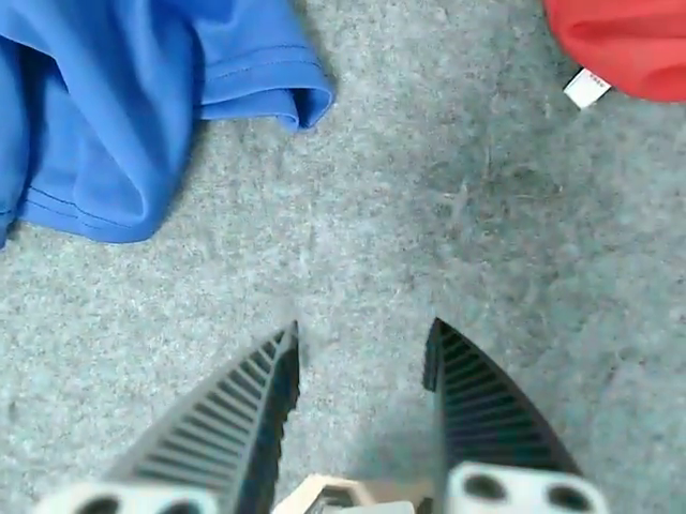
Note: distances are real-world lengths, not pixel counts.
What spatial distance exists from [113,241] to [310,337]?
0.106 meters

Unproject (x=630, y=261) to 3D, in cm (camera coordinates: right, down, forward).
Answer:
(14.3, 0.2, 24.0)

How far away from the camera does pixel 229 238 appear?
239mm

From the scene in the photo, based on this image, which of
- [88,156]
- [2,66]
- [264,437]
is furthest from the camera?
[88,156]

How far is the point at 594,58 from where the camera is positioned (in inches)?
7.83

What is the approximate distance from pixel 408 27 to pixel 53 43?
0.150 metres

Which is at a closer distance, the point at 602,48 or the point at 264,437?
the point at 264,437

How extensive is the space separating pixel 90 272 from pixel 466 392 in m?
0.207

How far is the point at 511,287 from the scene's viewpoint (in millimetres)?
241

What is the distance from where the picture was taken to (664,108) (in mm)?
232

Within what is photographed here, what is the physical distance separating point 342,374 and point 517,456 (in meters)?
0.163

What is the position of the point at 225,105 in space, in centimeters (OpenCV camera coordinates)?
(-5.2, -6.9, 21.9)

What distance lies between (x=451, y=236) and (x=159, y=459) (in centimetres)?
18.3

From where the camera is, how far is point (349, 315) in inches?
9.45

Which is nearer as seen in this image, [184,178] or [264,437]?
[264,437]

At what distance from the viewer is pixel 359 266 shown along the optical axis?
23.8 cm

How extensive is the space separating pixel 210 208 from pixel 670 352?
9.51 inches

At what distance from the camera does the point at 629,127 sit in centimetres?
23.3

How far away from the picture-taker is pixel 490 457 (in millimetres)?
82

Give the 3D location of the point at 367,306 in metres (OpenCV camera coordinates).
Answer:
(0.013, 0.024, 0.240)

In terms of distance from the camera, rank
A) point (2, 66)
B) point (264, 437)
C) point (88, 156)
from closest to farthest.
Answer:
1. point (264, 437)
2. point (2, 66)
3. point (88, 156)

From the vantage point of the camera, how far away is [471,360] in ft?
0.374
